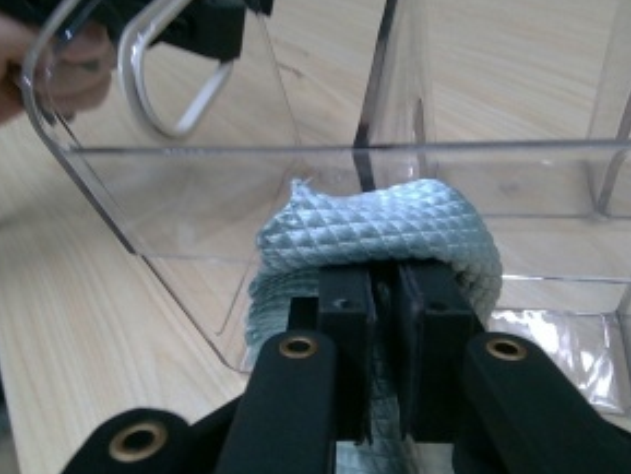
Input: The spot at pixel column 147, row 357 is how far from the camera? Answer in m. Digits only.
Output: 0.226
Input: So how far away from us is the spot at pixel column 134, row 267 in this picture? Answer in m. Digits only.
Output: 0.270
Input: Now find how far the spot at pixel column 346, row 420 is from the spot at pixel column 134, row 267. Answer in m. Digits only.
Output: 0.220
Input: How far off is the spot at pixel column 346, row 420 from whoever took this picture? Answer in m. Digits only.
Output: 0.079
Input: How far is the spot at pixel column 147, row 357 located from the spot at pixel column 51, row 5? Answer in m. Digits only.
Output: 0.153
